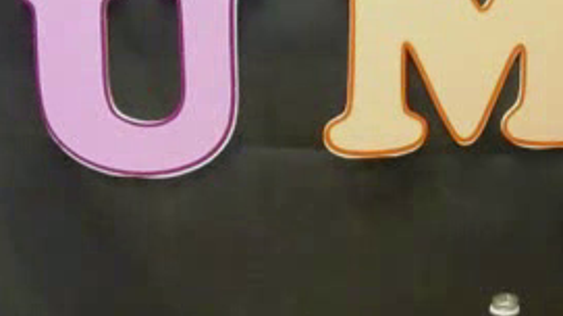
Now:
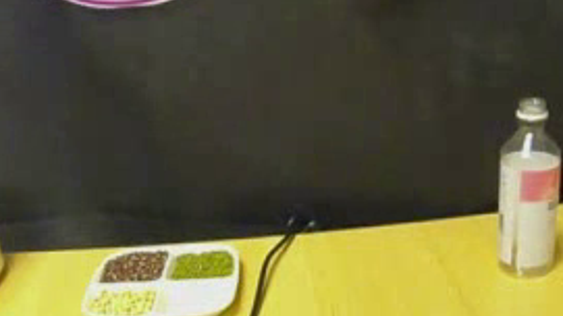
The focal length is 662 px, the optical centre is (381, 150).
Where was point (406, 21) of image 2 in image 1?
[395, 210]
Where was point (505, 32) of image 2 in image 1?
[488, 222]
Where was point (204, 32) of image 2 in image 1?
[206, 207]
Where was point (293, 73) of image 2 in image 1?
[288, 248]
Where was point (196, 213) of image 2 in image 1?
out of view
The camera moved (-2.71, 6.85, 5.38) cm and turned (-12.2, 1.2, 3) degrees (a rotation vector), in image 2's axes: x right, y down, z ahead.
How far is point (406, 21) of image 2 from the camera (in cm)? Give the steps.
In image 1: (395, 210)
Lens distortion: too large to triangulate
Estimated depth ~ 70.3 cm
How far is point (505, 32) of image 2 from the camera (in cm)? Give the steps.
In image 1: (488, 222)
Lens distortion: too large to triangulate
Estimated depth ~ 71.2 cm
